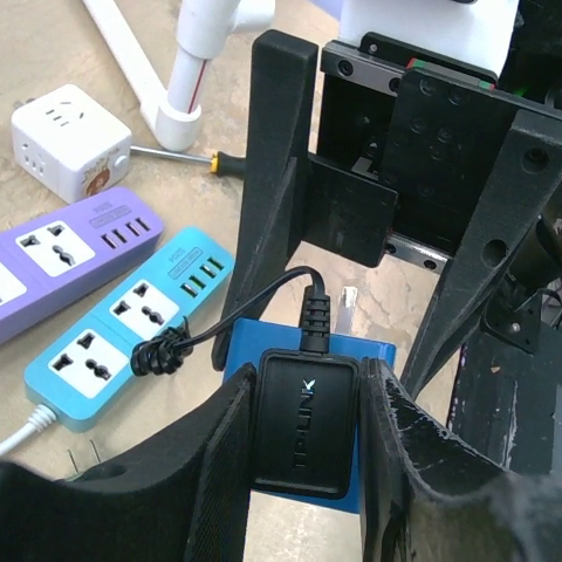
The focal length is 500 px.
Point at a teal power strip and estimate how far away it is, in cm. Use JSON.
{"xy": [77, 375], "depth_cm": 30.2}
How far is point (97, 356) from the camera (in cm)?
31.2
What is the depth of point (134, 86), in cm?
43.7
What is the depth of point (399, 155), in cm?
18.6
